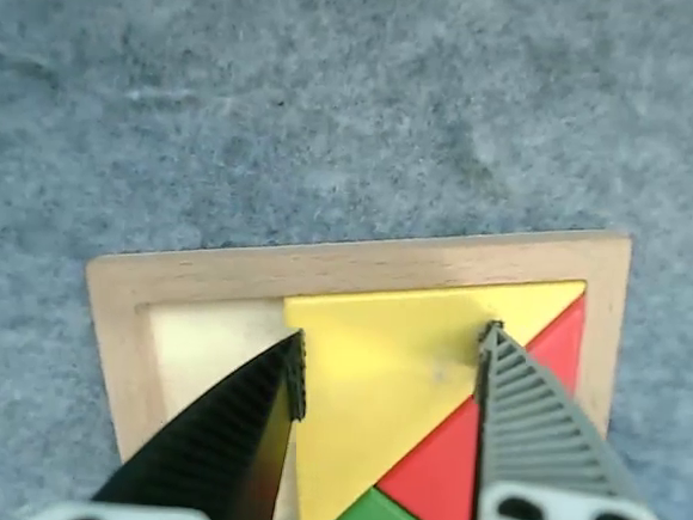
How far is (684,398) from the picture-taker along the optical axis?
14.2 centimetres

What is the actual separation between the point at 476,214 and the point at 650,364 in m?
0.06

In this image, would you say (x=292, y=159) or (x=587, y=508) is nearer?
(x=587, y=508)

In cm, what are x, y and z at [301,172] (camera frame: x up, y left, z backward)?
(1.9, 1.0, -12.0)

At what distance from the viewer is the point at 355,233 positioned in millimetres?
124

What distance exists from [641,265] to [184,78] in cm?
11.1

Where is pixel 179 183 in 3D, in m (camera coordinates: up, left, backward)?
(0.017, 0.037, -0.120)

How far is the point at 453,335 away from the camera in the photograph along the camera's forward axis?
124 millimetres

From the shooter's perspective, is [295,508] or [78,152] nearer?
[78,152]

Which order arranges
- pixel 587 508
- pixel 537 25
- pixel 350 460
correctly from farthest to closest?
pixel 350 460, pixel 537 25, pixel 587 508

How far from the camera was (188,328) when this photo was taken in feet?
0.42

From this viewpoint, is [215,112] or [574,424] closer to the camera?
[574,424]

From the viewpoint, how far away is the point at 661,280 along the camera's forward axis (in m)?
0.13

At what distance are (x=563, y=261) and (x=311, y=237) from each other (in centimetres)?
5.6

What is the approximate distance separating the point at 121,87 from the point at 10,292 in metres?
0.06

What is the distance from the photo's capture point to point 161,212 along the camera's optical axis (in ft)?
0.40

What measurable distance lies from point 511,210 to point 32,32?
0.354 ft

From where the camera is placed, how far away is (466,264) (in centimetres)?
12.0

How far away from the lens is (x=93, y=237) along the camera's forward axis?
4.83 inches

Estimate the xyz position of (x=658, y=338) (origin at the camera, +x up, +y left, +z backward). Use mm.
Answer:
(-20, -77, -136)

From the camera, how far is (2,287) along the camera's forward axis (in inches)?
4.95

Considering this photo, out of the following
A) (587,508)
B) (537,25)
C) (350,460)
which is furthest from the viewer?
(350,460)

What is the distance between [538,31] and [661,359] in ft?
0.28
